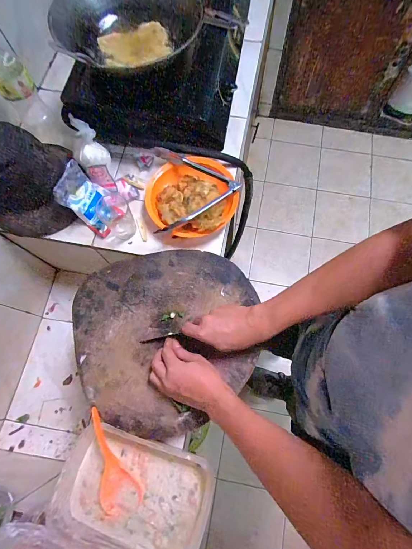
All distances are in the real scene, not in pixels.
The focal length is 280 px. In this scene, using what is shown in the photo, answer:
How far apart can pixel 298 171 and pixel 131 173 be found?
46.52 inches

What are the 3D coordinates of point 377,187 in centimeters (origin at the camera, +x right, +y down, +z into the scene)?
(99.2, -50.3, 162.4)

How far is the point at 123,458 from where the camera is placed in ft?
1.655

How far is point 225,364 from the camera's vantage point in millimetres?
518

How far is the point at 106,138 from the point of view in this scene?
71.8 centimetres

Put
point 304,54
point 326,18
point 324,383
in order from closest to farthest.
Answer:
point 324,383, point 326,18, point 304,54

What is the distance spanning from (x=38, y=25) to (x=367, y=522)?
4.061ft

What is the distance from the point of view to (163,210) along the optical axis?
0.646 meters

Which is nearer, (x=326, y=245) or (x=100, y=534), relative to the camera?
(x=100, y=534)

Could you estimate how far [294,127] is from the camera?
5.418 feet

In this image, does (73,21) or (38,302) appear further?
(38,302)

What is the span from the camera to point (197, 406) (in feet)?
1.506

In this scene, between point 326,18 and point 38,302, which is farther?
point 326,18

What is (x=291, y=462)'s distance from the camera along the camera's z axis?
0.334m

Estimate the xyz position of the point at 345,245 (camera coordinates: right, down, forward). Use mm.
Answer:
(736, -153, 1475)

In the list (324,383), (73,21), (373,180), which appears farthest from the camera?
(373,180)

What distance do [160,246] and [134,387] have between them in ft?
1.002

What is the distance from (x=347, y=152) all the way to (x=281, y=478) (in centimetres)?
172.2

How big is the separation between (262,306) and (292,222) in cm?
117.1

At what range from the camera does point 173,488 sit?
48.7cm

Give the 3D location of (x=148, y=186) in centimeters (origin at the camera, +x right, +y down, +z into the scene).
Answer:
(-12.8, -19.8, 64.8)

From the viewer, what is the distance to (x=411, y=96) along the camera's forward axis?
1523 mm

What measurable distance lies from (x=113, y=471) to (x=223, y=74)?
2.825 feet
